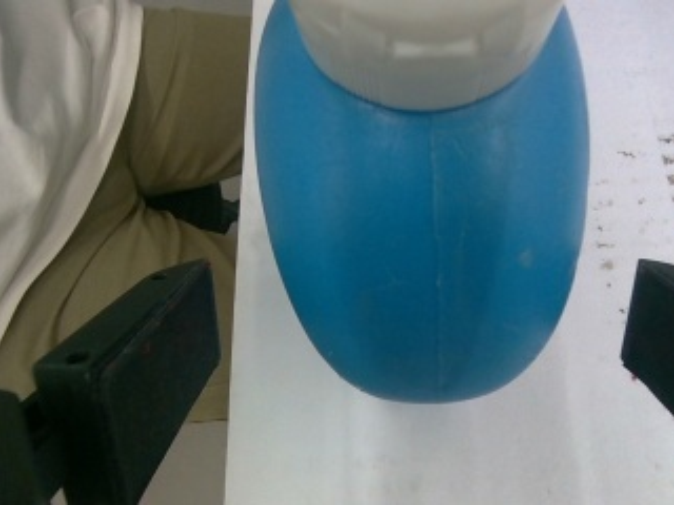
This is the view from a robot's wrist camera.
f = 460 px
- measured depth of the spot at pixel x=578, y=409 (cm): 19.8
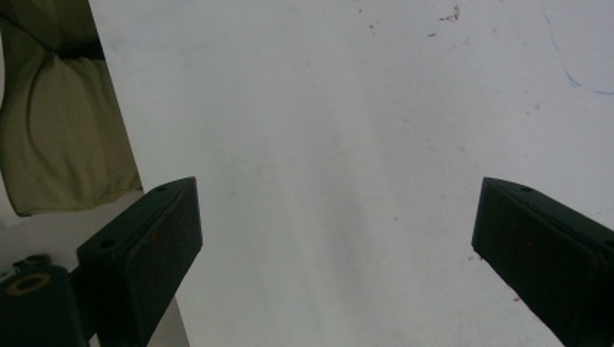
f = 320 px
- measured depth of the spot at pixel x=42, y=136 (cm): 32.6
